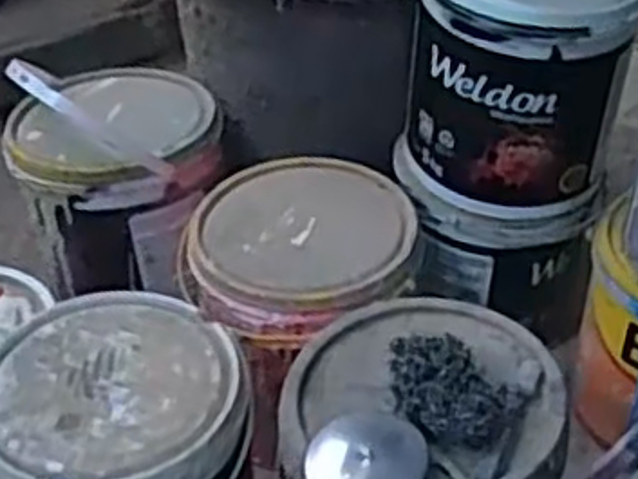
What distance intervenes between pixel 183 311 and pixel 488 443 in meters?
0.260

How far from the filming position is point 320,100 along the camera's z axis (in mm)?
1007

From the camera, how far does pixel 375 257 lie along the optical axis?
0.858 m

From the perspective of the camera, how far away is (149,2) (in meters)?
1.403

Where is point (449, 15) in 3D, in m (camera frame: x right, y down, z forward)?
(0.098, -0.167, 0.820)

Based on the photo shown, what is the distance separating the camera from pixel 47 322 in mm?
830

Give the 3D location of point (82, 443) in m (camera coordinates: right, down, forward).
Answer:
(-0.149, 0.132, 0.740)

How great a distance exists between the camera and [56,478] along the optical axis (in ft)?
2.356

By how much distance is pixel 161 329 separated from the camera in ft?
2.687

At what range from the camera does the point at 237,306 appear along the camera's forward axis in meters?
0.844

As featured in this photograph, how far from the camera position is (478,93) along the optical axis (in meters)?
0.830

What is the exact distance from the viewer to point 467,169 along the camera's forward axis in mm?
882

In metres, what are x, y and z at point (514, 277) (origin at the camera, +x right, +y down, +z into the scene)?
(0.172, 0.033, 0.958)

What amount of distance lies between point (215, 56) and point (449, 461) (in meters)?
0.491

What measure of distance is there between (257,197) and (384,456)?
0.305 metres

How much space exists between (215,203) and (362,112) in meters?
0.168
